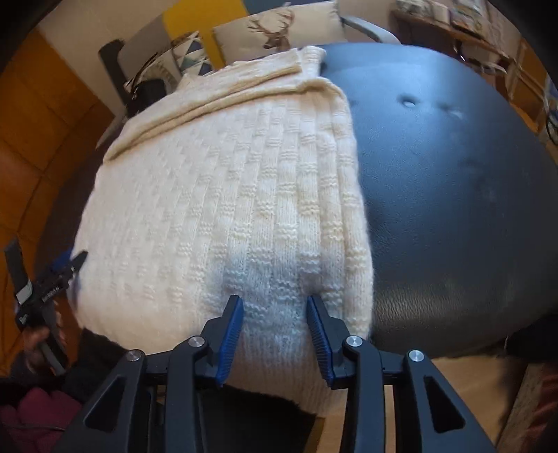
How far does the camera sit from pixel 300,386 (inches)? Number only.
=> 4.3
How far does the camera sit from pixel 220,264 (inches)? Number only.
=> 5.7
How far does the camera sit from pixel 135,273 (inches)? Number only.
=> 6.7
How far does the camera sit from pixel 361,302 (inches)? Number only.
=> 4.3
How far does the camera sit from pixel 372,188 (inches)? Number only.
=> 5.7
How far does the camera sit from pixel 439,250 (inches)? Number only.
=> 4.4
Is pixel 150,224 less than 10 in away from where the picture was taken? Return a boolean.
=> True
